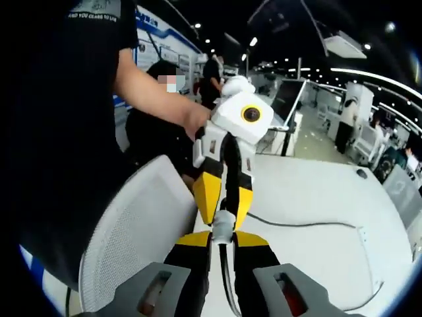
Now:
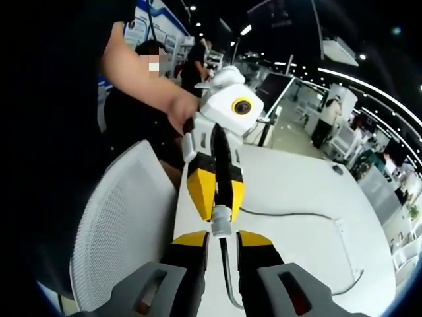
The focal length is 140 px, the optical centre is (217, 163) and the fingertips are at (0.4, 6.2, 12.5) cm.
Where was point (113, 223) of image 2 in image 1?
[129, 229]
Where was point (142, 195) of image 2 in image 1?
[161, 205]
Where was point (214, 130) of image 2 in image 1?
[226, 138]
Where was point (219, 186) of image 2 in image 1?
[228, 193]
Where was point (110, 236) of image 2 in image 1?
[125, 241]
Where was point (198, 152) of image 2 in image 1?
[206, 157]
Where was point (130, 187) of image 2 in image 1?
[149, 197]
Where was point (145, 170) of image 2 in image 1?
[164, 182]
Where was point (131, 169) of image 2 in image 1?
[150, 181]
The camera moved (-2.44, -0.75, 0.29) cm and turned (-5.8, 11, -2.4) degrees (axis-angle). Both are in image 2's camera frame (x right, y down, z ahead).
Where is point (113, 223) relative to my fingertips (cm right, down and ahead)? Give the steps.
Match in image 1: (129, 229)
Lens distortion: too large to triangulate
Depth by eye ≈ 18.8 cm
Right of the camera ≈ -19.3 cm
Down from the camera ≈ 11.1 cm
From the fingertips = (right, down, depth) − fingertips = (-19.3, 11.1, 18.8) − (0.4, 6.2, 12.5) = (-19.7, 4.9, 6.3) cm
Between the fingers? no
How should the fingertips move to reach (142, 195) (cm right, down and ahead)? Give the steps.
Match in image 1: (161, 205)
Lens distortion: too large to triangulate
Depth by eye ≈ 28.6 cm
Right of the camera ≈ -17.5 cm
Down from the camera ≈ 7.3 cm
From the fingertips = (right, down, depth) − fingertips = (-17.5, 7.3, 28.6) − (0.4, 6.2, 12.5) = (-17.9, 1.1, 16.1) cm
Between the fingers? no
